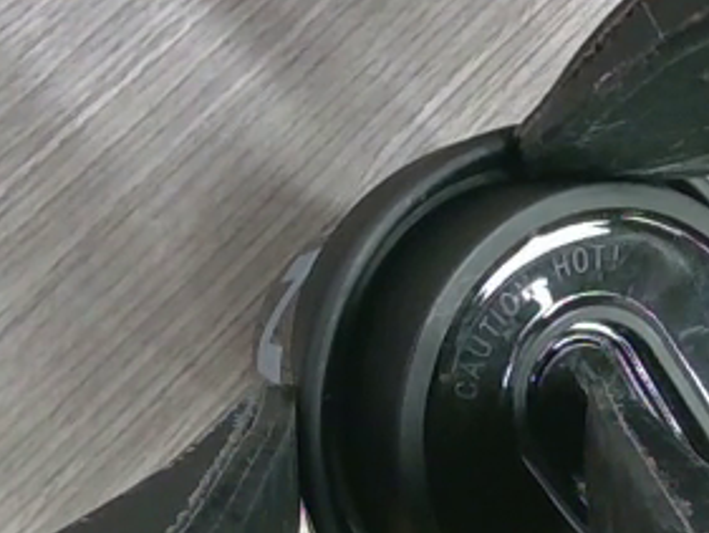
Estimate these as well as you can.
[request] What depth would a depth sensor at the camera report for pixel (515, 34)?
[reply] about 25.3cm
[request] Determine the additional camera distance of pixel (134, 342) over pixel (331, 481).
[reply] about 8.9cm
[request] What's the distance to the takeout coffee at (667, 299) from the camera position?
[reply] about 14.6cm
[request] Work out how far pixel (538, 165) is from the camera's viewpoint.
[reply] about 14.2cm
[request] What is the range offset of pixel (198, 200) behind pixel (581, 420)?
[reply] about 8.9cm
